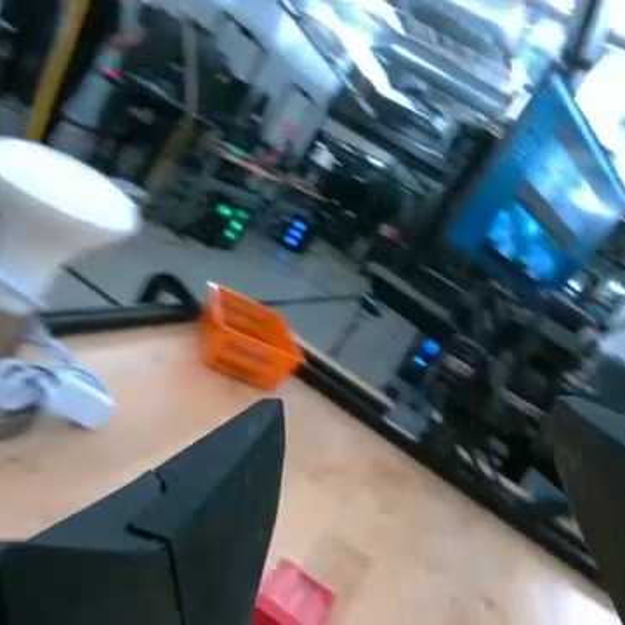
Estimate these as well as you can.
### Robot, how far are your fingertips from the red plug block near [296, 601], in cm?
~27.9 cm

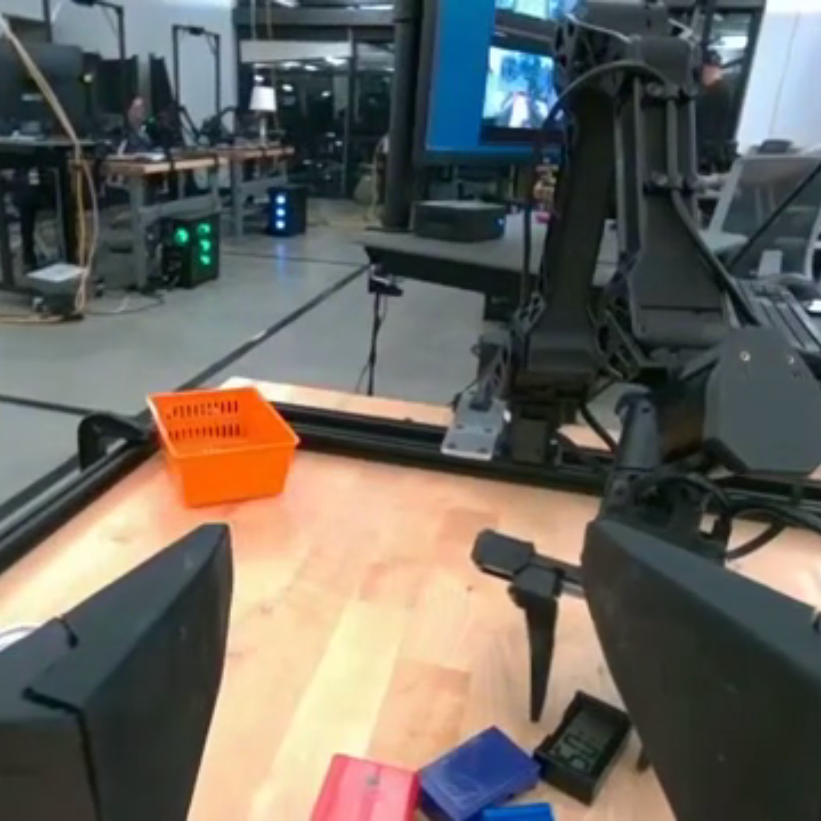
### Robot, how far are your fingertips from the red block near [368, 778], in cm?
~29.7 cm

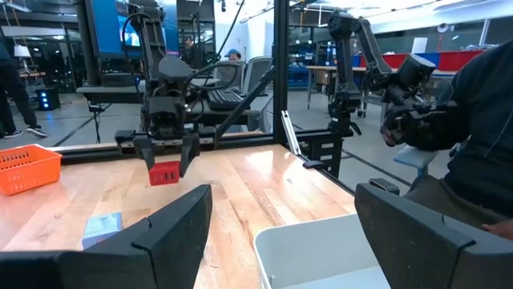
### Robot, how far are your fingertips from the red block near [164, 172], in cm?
~36.1 cm

